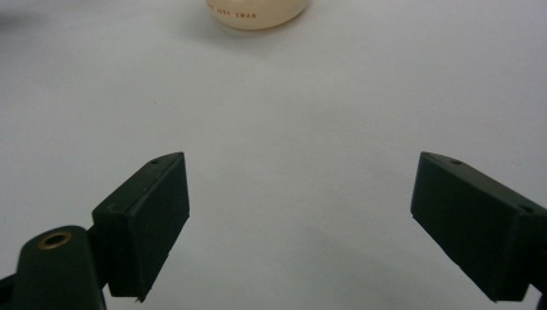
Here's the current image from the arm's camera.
Tell me: point column 172, row 16 or point column 368, row 129, which is nearer the camera?
Looks like point column 368, row 129.
Please tell me the depth of point column 200, row 146 as seen from the camera.
Somewhere near 7.6 inches.
how far away is point column 339, row 275 from the camera in this shot
Its depth is about 5.5 inches.
Find the distance between point column 477, row 131 and the camera.
It's roughly 6.8 inches from the lens.
